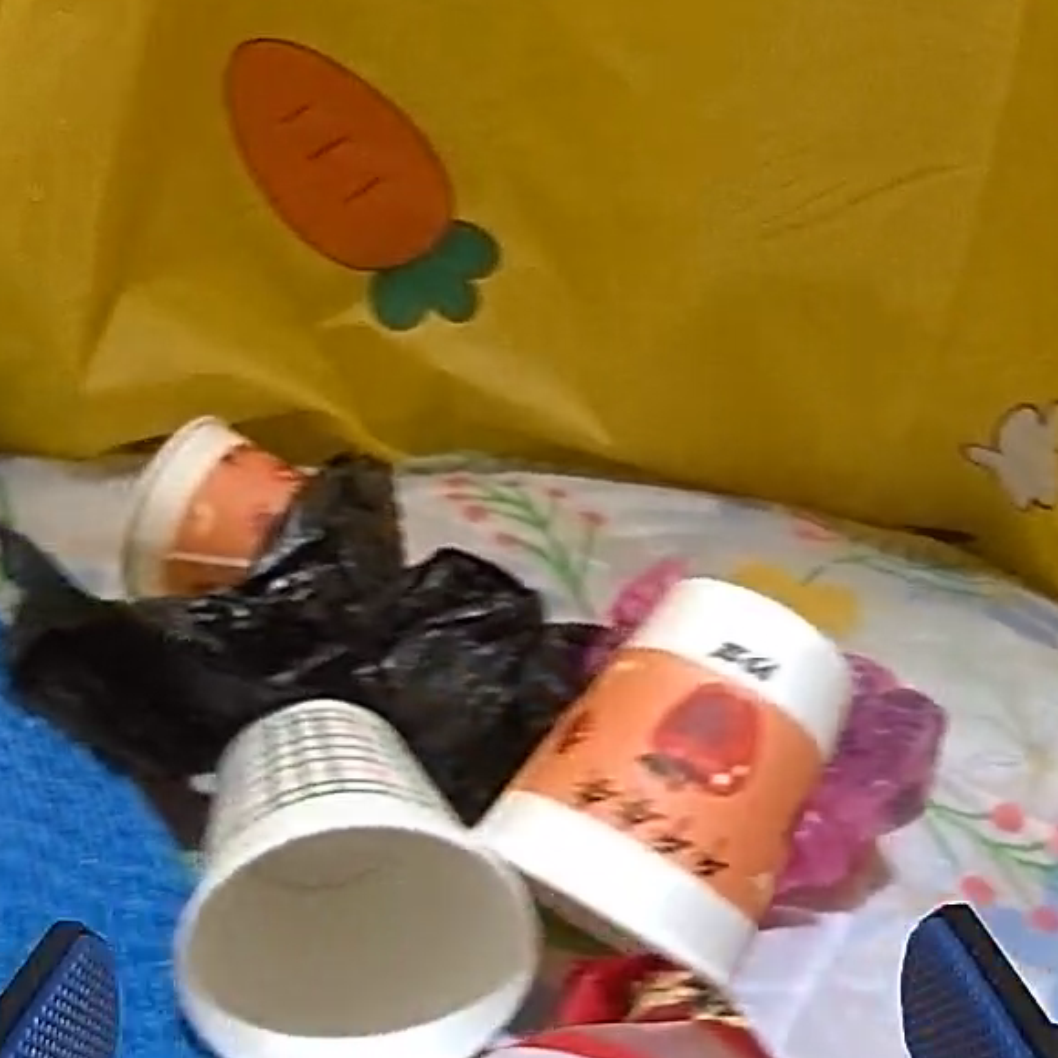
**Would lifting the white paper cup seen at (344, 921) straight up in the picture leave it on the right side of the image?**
no

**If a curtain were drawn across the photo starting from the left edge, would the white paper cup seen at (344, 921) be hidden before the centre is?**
yes

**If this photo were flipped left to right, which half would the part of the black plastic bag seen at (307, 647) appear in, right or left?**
right

